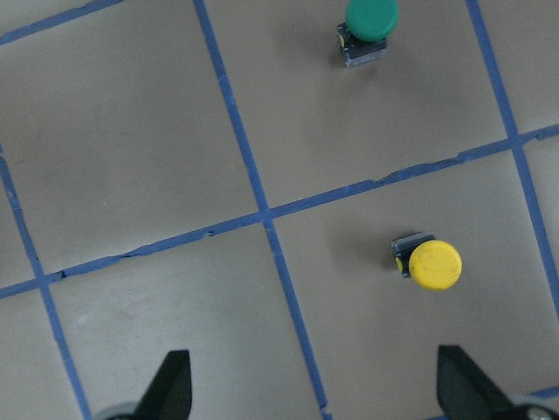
Could you estimate how far point (40, 136) is from the camera? 0.399m
Could you estimate how far point (298, 71) is from the camera? 0.377m
Could you estimate how far point (404, 43) is from the camera? 0.369m
Could you estimate how far point (503, 301) is from the camera? 0.379m
